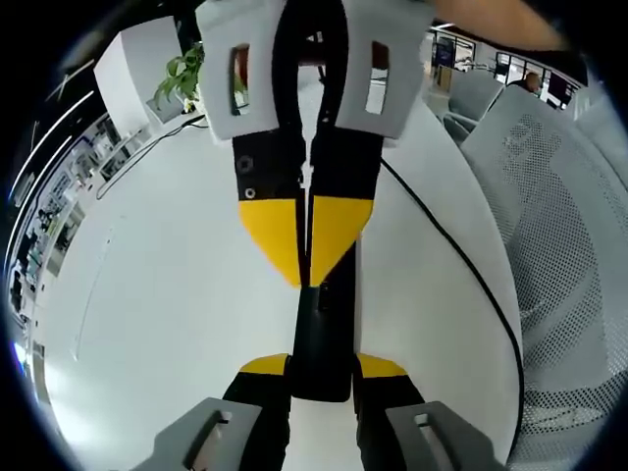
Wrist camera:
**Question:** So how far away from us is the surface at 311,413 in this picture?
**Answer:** 4.3 inches.

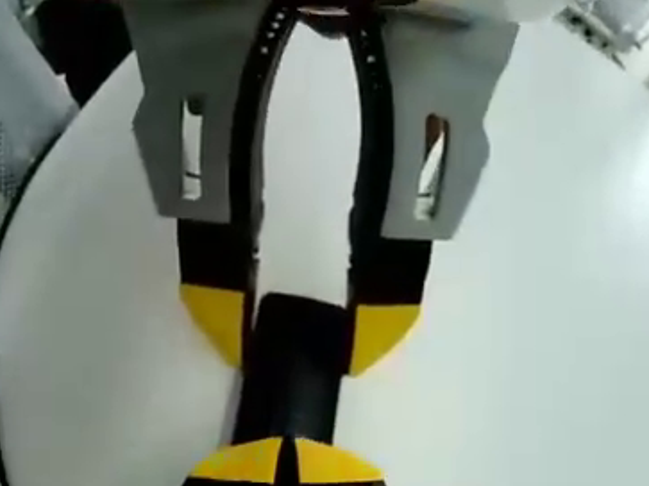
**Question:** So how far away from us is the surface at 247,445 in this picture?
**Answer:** 3.8 inches.

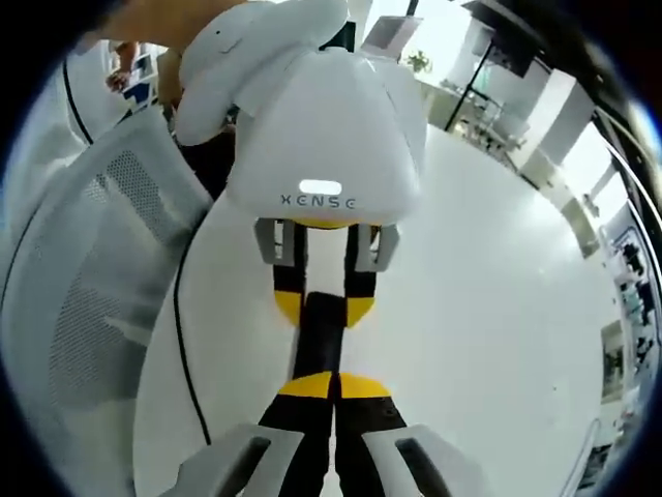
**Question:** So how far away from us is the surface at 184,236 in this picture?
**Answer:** 9.5 inches.

